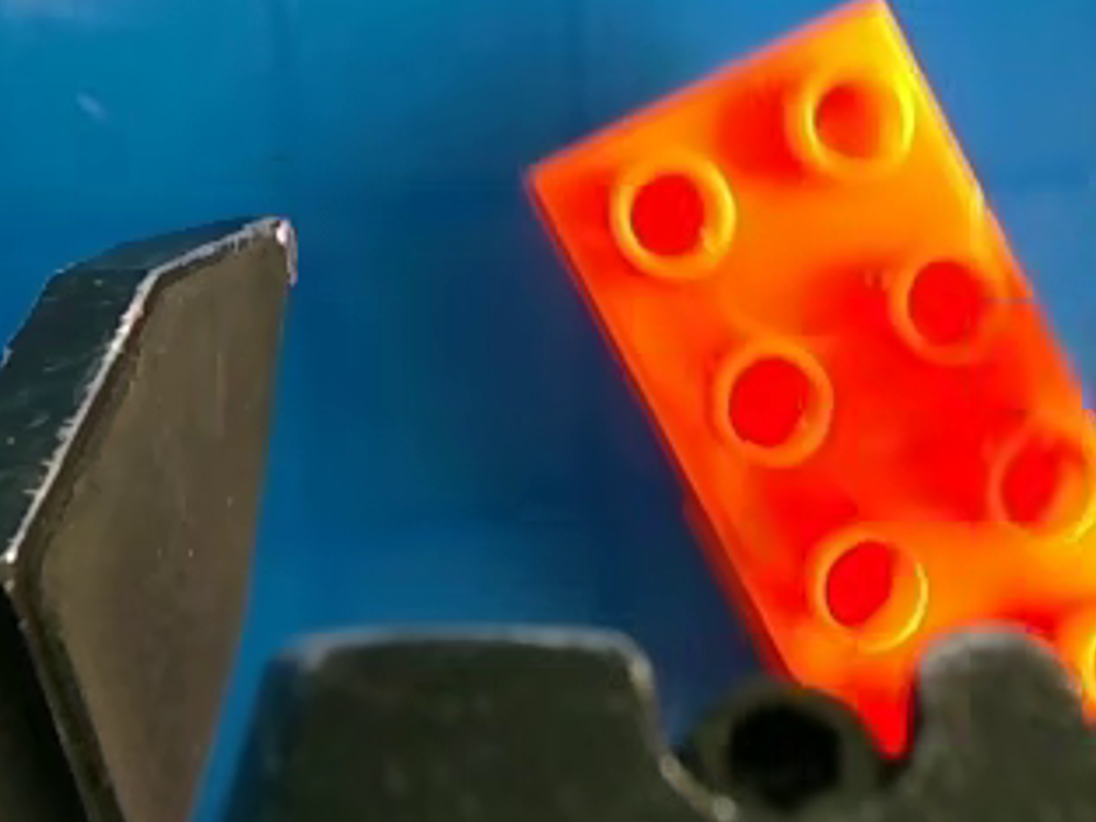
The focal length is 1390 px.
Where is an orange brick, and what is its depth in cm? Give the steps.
Location: (786, 250)
Edges: (694, 514), (1043, 337)
Span in pixels = sqrt((1043 - 694)**2 + (514 - 337)**2) = 391 px
True span ~ 3.2 cm
Depth = focal length * true span / span in pixels = 1390 * 3.2 / 391 = 11.4 cm
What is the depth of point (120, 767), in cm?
6.8
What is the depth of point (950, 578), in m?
0.11
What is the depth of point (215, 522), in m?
0.08
